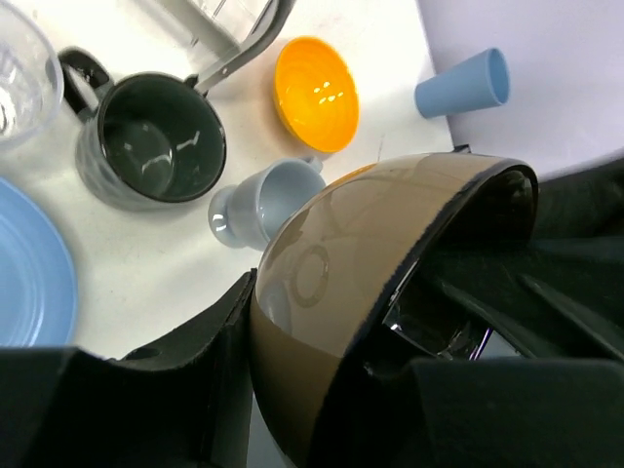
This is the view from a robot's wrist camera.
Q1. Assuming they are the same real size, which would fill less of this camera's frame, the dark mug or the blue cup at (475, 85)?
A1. the blue cup

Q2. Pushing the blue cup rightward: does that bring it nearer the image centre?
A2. no

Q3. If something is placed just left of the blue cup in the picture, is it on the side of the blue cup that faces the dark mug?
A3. yes

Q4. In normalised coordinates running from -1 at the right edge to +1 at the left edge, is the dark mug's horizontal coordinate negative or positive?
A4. positive

